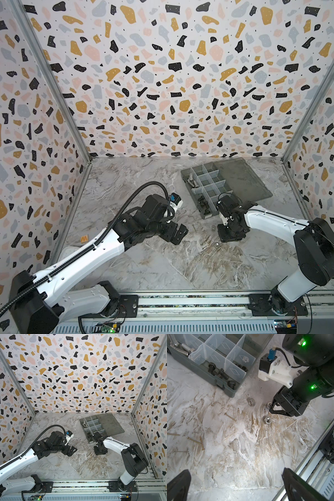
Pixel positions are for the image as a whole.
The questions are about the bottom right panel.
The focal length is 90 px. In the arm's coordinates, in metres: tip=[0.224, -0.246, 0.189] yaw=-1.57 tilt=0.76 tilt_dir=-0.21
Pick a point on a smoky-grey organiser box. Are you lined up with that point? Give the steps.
Smoky-grey organiser box: at (199, 370)
Where the gripper would land if lowered straight down: (223, 459)
Error right in the image ≈ -0.081 m
Error up in the image ≈ 0.233 m
Image right, in the arm's axes = (cos(yaw), sin(yaw)) = (cos(-1.57), sin(-1.57)) = (0.001, -1.000)
Image up, in the arm's axes = (-sin(yaw), cos(yaw)) = (1.000, 0.001)
Move = error right × image right + error up × image up = -0.081 × (0.001, -1.000) + 0.233 × (1.000, 0.001) = (0.233, 0.081) m
Target = tip + move = (0.224, -0.246) + (0.233, 0.081) = (0.457, -0.165) m
Distance to move = √(0.233² + 0.081²) = 0.247 m
Lined up (within 0.02 m)? 0.247 ≥ 0.02, so no
